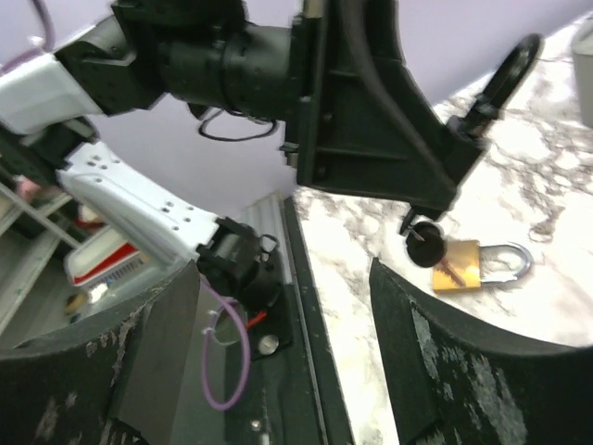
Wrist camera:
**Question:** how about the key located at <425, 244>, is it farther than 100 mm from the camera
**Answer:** yep

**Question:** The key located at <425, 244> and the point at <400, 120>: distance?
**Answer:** 89 mm

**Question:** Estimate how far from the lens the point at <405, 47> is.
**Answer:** 655 mm

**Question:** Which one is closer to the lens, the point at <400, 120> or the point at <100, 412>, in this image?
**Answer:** the point at <100, 412>

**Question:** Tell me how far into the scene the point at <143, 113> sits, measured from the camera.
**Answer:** 662 mm

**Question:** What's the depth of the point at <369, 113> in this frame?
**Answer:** 187 mm

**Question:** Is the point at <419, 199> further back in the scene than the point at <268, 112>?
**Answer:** nope

